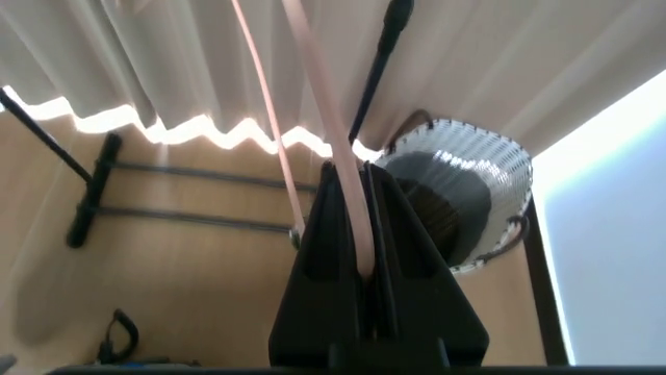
Distance of pixel x=556, y=329 from the lens (centimeters)? Answer in JSON.
=> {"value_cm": 105.6}
Pixel x=128, y=126 is it farther from camera than pixel x=278, y=70? Answer in JSON.
=> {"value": true}
Guess how far pixel x=93, y=95 is from the lens. Give it in centimeters. Answer in JSON.
=> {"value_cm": 106.8}
how far is it pixel x=514, y=344 to pixel x=93, y=95
Give it in centimeters. Answer in JSON.
=> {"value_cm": 157.6}
Depth of pixel x=514, y=344 from the viewer (centimeters)? Answer in JSON.
=> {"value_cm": 107.7}
